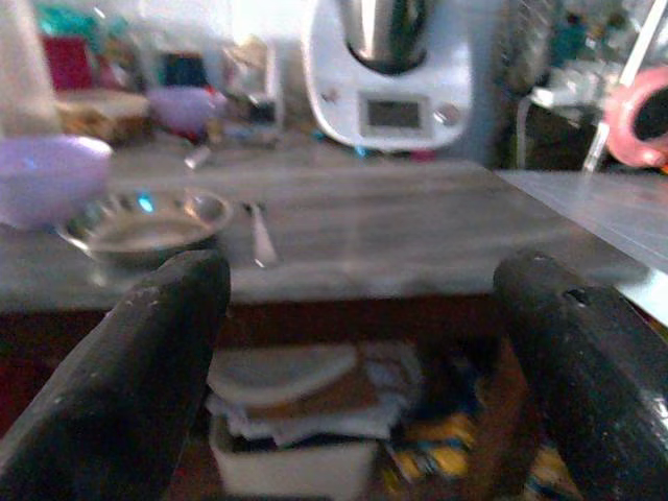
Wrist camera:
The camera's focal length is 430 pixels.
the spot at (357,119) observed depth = 27 inches
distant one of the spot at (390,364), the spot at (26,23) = The spot at (390,364)
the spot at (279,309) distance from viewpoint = 14 inches
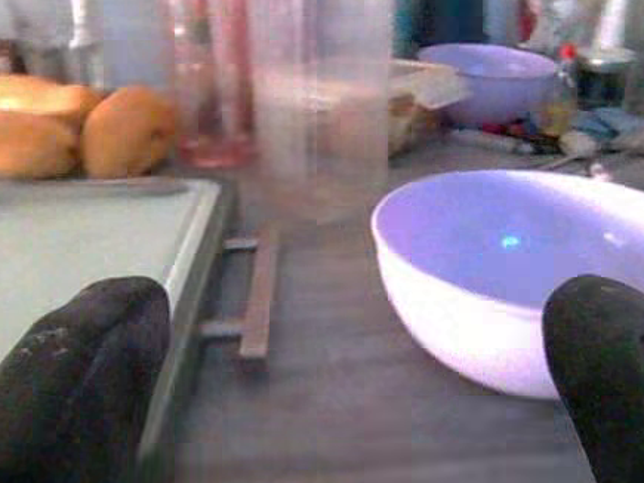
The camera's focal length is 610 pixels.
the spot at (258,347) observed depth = 10 inches
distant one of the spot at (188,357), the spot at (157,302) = The spot at (188,357)
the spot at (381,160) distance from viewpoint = 16 inches
